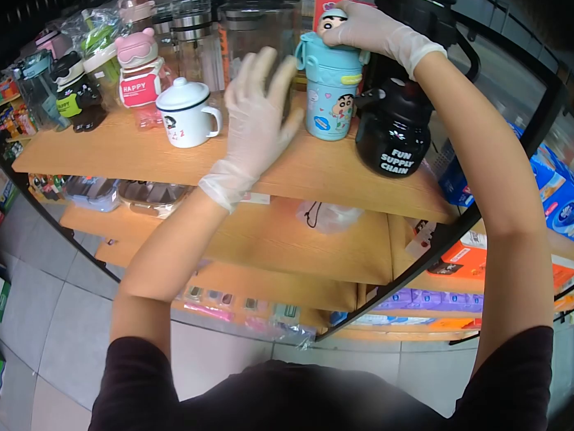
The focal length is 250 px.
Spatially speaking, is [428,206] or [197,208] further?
[428,206]

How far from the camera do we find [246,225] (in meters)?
0.647

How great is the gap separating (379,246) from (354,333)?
2.892ft

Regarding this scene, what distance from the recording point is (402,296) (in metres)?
0.729

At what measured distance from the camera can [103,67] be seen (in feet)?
1.182

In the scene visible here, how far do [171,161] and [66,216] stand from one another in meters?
0.554

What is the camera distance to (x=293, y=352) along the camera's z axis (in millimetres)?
1169

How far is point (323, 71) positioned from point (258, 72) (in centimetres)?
10.3

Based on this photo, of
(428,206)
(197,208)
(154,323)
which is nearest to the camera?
(154,323)

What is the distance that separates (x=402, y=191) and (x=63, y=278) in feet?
6.395

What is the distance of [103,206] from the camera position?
56.3 cm

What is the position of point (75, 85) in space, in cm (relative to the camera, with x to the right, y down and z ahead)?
(-41.8, -28.0, 32.9)

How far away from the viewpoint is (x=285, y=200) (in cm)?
67.9

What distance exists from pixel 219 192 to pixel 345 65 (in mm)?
247

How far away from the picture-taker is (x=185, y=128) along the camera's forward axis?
0.353 m

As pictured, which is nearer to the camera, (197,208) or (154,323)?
(154,323)

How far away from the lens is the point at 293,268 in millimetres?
588

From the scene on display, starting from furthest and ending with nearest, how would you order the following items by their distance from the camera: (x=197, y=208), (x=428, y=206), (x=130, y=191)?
(x=130, y=191) → (x=428, y=206) → (x=197, y=208)

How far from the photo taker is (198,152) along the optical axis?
0.389m

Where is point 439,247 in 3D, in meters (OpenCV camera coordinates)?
(0.283, 0.053, 0.403)

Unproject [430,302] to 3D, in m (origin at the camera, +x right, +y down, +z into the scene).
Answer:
(0.502, 0.285, 0.732)

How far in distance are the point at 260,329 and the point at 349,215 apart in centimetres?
87.8
